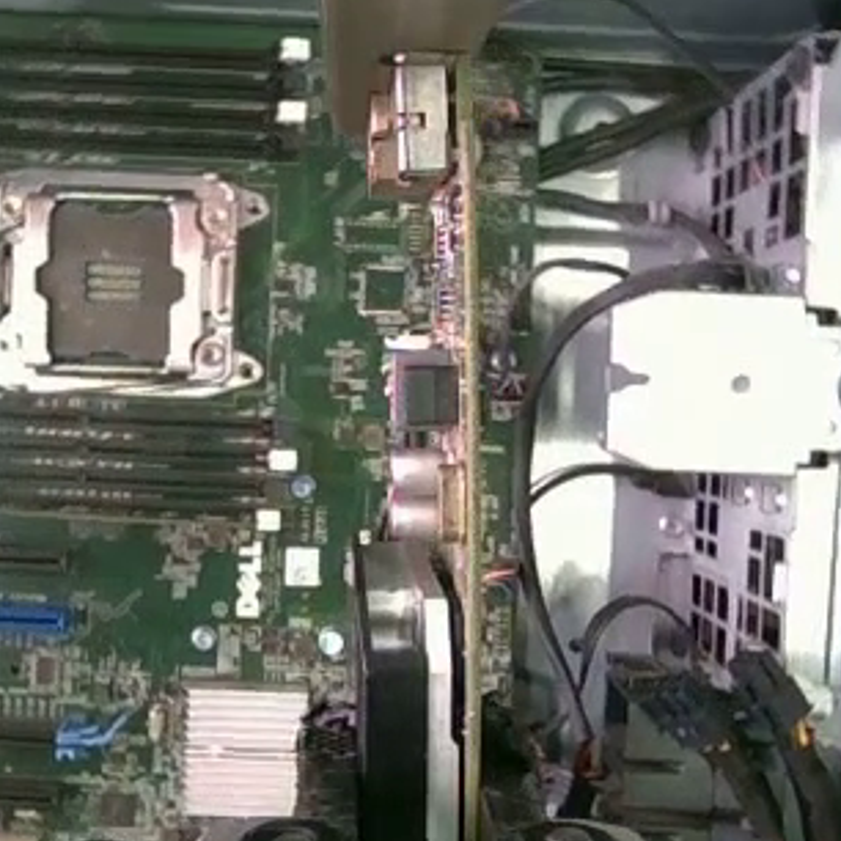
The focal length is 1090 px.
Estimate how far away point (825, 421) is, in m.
0.295
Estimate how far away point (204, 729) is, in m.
0.369
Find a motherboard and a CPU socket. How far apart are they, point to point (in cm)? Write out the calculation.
Motherboard: at (70, 366), depth ≈ 36.8 cm
CPU socket: at (111, 267), depth ≈ 36.9 cm
Offset in the image plane ≈ 3.6 cm
Depth offset = 36.9 - 36.8 = 0.1 cm
Straight-line distance = sqrt(offset in the image plane^2 + depth offset^2) = sqrt(3.6^2 + 0.1^2) = 3.6 cm
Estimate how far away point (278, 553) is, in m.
0.374
